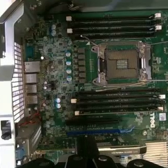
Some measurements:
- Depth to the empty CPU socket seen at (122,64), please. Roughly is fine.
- 36 cm
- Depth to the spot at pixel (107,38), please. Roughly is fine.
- 36 cm
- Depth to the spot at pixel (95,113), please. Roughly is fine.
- 35 cm
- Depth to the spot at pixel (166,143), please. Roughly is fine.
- 37 cm
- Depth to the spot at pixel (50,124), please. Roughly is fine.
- 36 cm
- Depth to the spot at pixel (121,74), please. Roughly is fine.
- 36 cm
